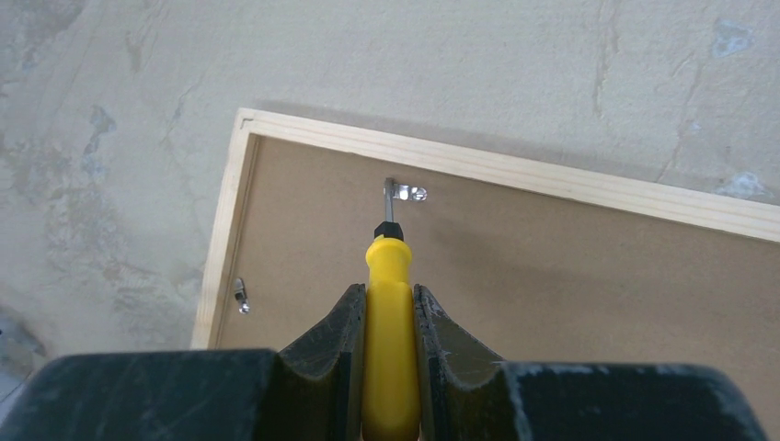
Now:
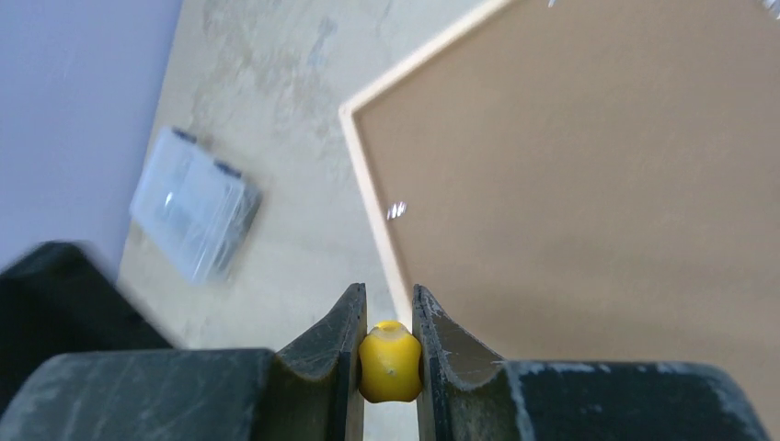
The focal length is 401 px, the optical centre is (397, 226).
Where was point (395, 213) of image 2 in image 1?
hidden
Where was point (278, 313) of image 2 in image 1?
out of view
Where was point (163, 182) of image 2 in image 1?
out of view
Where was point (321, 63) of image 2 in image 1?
[100, 173]
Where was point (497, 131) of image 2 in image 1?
hidden
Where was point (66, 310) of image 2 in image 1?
out of view
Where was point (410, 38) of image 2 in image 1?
[211, 160]
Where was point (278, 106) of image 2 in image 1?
[49, 224]
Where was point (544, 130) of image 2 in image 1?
hidden
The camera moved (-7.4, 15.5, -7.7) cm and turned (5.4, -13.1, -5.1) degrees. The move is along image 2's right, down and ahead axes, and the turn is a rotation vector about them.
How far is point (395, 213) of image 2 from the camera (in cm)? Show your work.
Same point in image 1: hidden, so can't triangulate
Depth ≈ 36.0 cm
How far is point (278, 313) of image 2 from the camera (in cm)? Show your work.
Same point in image 1: out of view, so can't triangulate
Depth ≈ 43.4 cm
